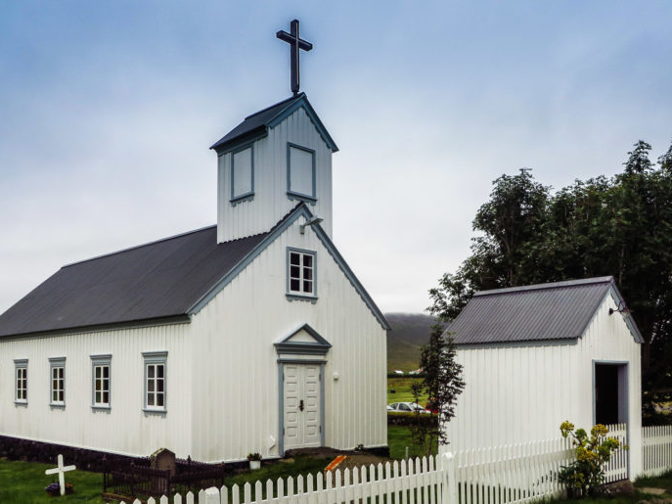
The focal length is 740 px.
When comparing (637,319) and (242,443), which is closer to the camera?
(242,443)

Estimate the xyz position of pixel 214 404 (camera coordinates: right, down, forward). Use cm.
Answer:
(-298, 375, 1810)

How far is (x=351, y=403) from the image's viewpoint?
71.0 feet

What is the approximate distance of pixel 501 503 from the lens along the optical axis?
12.8 meters

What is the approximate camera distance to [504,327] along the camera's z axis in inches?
672

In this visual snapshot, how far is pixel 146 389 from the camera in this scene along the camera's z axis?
19534mm

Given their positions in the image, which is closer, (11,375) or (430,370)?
(430,370)

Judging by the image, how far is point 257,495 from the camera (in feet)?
29.6

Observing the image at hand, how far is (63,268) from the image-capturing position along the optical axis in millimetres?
33019

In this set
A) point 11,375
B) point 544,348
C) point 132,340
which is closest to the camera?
point 544,348

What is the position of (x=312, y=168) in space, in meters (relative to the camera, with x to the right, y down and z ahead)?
(-0.70, -2.49, 22.07)

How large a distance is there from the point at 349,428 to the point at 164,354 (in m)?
6.03

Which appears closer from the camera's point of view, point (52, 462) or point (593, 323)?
point (593, 323)

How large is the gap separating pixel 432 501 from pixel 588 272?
48.1ft

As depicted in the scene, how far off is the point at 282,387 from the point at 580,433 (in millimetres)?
7925

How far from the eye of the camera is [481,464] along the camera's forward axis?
12322mm

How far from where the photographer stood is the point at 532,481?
13551 mm

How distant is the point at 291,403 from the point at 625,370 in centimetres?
844

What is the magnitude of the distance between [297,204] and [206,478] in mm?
8945

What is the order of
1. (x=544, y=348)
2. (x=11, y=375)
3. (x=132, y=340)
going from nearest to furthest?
(x=544, y=348) → (x=132, y=340) → (x=11, y=375)

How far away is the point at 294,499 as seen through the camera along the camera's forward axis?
962cm

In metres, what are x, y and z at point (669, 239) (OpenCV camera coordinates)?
(9.82, -0.37, 21.97)

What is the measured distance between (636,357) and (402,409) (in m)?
31.7
